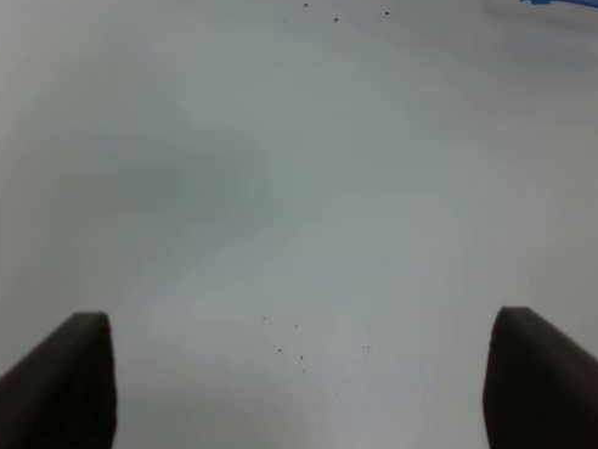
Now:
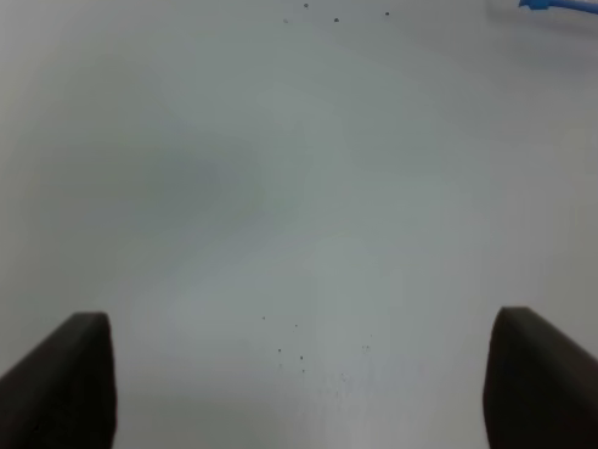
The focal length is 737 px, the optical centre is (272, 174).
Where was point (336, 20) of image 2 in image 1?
[335, 19]
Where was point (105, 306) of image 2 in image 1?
[105, 305]
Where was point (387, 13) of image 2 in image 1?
[386, 12]
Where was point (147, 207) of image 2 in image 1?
[147, 207]
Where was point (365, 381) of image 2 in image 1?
[365, 380]
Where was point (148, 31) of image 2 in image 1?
[148, 31]
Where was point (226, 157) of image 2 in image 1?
[226, 157]
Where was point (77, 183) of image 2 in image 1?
[76, 184]
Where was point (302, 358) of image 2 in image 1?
[302, 358]
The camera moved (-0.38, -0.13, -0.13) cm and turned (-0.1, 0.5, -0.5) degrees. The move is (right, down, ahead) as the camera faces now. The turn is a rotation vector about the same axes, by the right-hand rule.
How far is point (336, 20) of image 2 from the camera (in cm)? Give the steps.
Match in image 1: (335, 19)
Lens distortion: small
Without the rotation = (335, 19) rotated by (0.1, -0.5, 0.5) degrees = (330, 18)
Disparity in x = 330 - 336 = -6 px, too small to triangulate
Depth ≈ 48.4 cm
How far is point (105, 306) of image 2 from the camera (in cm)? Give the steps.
Match in image 1: (105, 305)
Lens distortion: small
Without the rotation = (105, 305) rotated by (0.1, -0.5, 0.5) degrees = (97, 302)
Disparity in x = 97 - 105 = -8 px, too small to triangulate
Depth ≈ 38.3 cm
